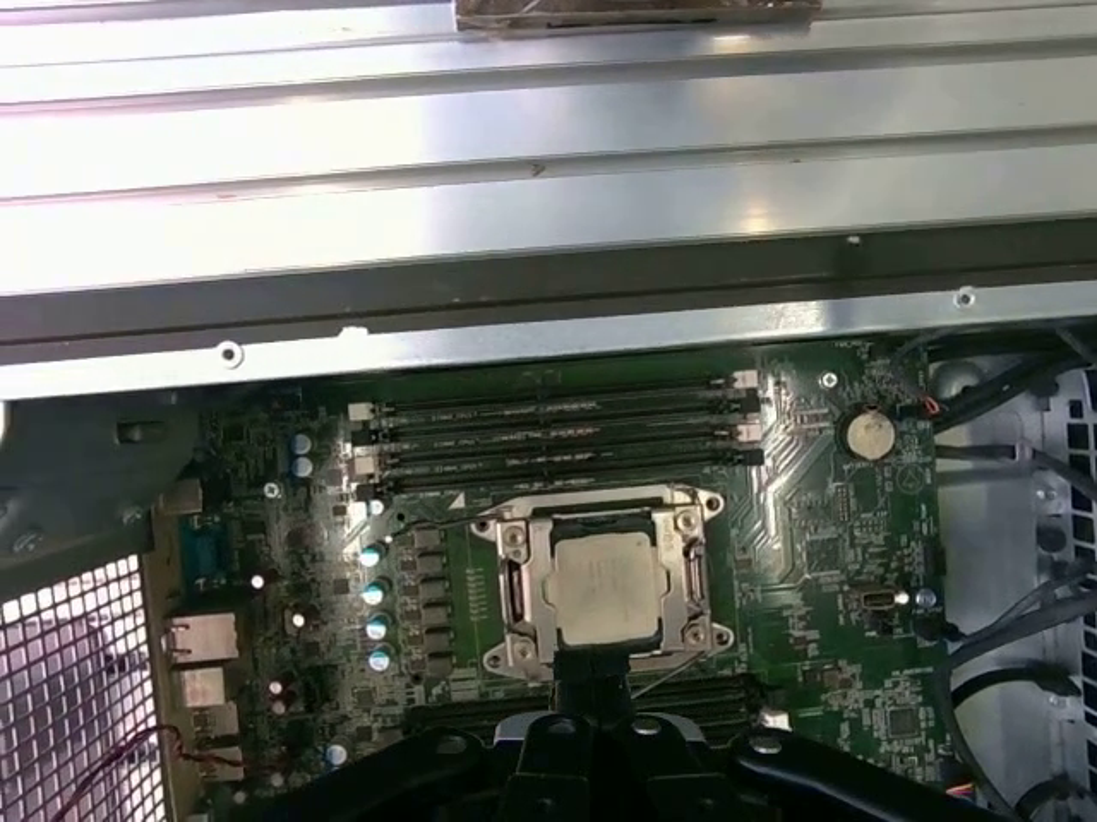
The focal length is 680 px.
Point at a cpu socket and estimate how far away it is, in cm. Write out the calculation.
Position in the image: (600, 565)
Endpoints: (501, 590), (704, 573)
Size in the image = sqrt((704 - 501)^2 + (590 - 573)^2) = 204 px
Real size ≈ 8.2 cm
Distance from the camera = focal length * real size / size in the image = 680 * 8.2 / 204 = 27.3 cm
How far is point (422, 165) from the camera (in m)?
0.297
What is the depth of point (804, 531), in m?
0.280
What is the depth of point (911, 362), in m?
0.281
